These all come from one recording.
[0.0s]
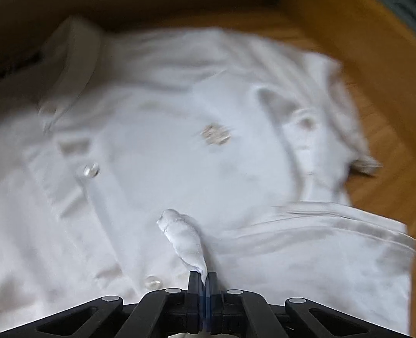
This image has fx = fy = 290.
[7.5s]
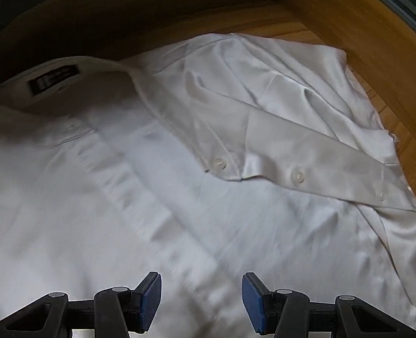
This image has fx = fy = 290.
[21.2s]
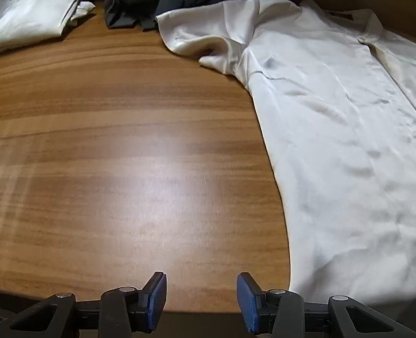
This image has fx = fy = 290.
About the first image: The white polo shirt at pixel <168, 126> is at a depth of 23.8 centimetres.
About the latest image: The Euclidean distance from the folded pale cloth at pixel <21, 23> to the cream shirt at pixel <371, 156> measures 59.1 centimetres.
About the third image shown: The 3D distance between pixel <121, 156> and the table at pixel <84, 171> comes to 4.0 centimetres.
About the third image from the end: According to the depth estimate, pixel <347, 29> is 35.8 centimetres from the camera.
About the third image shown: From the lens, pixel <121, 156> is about 28.1 centimetres away.
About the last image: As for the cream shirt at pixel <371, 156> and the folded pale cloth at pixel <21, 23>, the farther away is the folded pale cloth.
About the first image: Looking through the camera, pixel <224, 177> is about 22.5 centimetres away.
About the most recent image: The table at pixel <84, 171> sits 27.0 centimetres from the camera.
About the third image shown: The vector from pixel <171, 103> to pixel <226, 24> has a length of 19.2 centimetres.
